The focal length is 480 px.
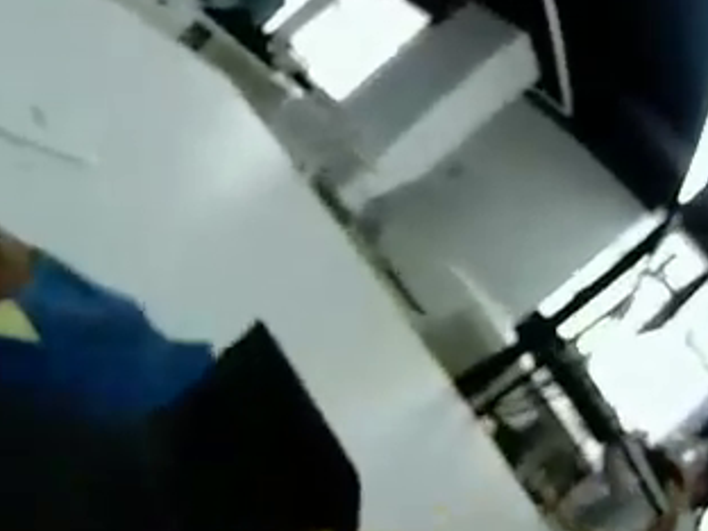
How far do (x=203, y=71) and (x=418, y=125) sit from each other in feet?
11.13

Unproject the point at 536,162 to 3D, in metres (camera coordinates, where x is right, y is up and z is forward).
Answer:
(1.809, 1.071, 4.516)

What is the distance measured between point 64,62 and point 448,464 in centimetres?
45.8

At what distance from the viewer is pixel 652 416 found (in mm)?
3455

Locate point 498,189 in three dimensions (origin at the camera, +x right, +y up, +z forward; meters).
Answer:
(1.408, 0.772, 4.574)

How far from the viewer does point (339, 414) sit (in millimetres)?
276

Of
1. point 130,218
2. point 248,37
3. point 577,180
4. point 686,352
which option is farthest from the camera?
point 577,180

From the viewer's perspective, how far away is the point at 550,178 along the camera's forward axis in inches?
174.40

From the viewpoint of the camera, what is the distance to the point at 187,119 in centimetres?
47.7

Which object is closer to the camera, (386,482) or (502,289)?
(386,482)

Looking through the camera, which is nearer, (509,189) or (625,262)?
(625,262)

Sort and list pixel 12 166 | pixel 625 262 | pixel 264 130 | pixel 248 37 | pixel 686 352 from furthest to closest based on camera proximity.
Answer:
pixel 686 352 → pixel 248 37 → pixel 264 130 → pixel 625 262 → pixel 12 166

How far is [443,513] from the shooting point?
0.28m

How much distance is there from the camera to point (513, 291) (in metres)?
4.26

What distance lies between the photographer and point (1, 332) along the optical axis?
116 mm

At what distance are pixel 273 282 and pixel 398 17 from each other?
5.26 metres

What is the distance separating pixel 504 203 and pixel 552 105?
1266 millimetres

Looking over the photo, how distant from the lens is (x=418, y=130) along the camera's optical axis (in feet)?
13.11

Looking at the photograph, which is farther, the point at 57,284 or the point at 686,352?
the point at 686,352

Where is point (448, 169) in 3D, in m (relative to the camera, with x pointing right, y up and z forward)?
(0.953, 0.998, 4.805)

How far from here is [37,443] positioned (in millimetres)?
107

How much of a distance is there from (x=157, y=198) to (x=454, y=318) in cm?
182.9

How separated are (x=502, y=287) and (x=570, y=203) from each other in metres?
1.08
